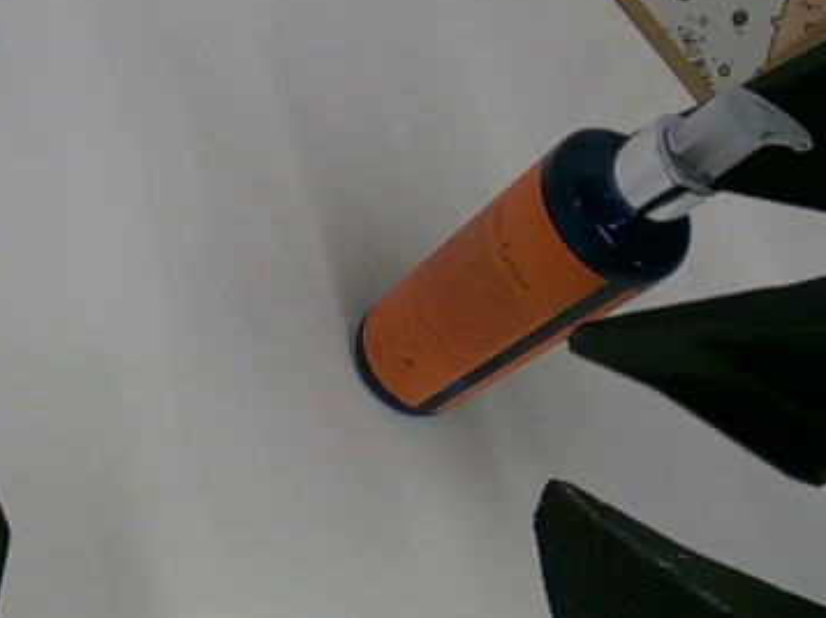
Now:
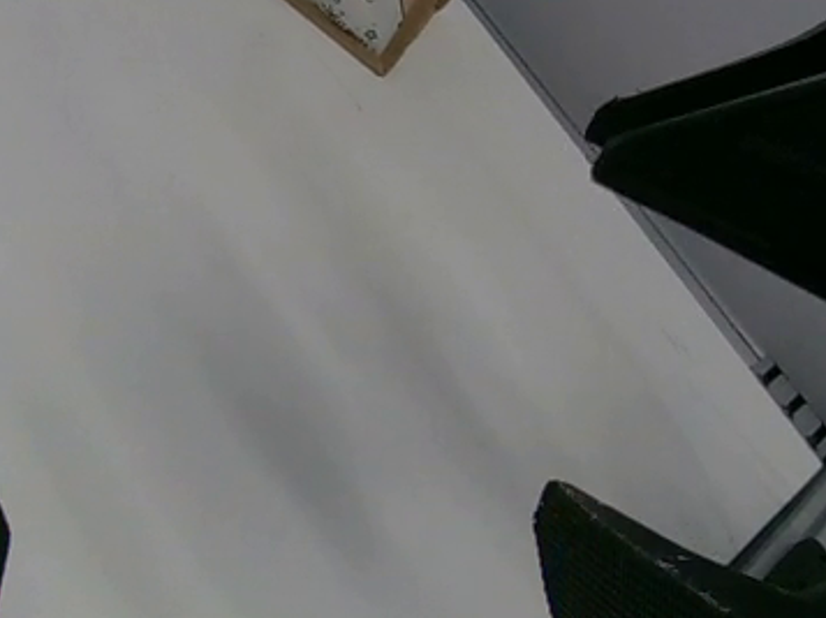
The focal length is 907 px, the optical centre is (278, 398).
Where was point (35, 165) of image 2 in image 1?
[353, 143]
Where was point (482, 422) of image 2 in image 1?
[749, 525]
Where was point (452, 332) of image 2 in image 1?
hidden
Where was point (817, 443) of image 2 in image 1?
out of view
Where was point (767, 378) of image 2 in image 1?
out of view
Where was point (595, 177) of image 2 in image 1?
moved
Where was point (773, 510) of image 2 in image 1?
out of view
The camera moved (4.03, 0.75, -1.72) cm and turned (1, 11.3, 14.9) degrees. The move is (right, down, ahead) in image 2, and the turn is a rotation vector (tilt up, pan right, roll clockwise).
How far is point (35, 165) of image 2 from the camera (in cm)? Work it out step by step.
In image 1: (353, 143)
Lens distortion: small
Without the rotation = (353, 143) rotated by (-1, -11.3, -14.9) degrees = (109, 170)
Shift in x = 109 - 35 = 74 px
Pixels from centre = 109 - 278 = -169 px
Depth = (focal length * move right - pixels from centre * move ahead) / shift = (907 * 4.03 - (-169) * (-1.72)) / 74 = (3655.21 - 290.68) / 74 = 3364.53 / 74 = 45.5 cm
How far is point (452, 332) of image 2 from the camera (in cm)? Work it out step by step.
In image 1: hidden, so can't triangulate
Estimated depth ≈ 53.6 cm
